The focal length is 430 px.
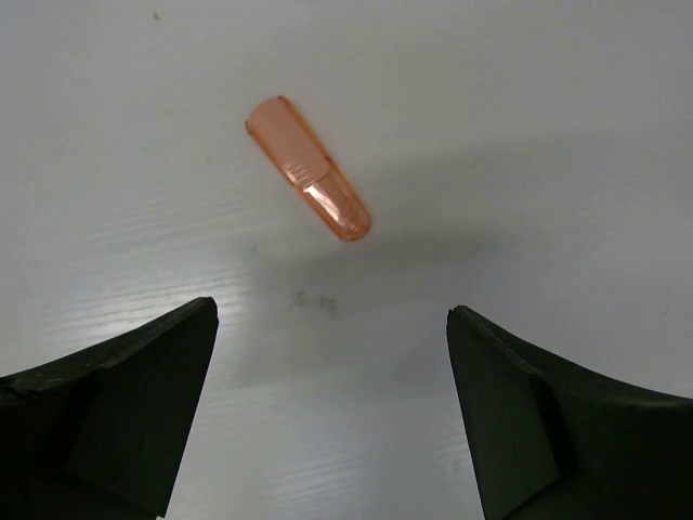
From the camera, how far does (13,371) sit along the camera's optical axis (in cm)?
22.0

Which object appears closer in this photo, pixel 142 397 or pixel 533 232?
pixel 142 397

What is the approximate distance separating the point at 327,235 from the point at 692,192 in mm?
212

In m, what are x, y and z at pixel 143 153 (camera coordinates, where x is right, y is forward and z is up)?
(-0.107, 0.223, 0.058)

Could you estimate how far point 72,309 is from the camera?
0.222 metres

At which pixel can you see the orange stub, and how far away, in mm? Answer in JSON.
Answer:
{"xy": [309, 184], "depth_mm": 220}

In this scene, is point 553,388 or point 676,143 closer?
point 553,388

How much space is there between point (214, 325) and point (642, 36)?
279mm

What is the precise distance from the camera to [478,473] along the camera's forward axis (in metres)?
0.114

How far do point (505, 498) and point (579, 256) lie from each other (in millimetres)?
183

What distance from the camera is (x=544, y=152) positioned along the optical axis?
9.35 inches

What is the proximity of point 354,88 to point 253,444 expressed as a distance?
20.0 cm

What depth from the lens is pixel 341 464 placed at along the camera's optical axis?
0.761 feet

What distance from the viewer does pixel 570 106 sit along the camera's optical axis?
23.8 centimetres

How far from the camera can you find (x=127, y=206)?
22.3cm

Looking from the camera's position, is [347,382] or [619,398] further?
[347,382]

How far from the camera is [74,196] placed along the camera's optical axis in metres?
0.221

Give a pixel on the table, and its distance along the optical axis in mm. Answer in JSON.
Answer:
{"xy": [563, 130], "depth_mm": 238}

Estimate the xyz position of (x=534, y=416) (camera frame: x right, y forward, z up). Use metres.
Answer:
(0.036, 0.081, -0.029)
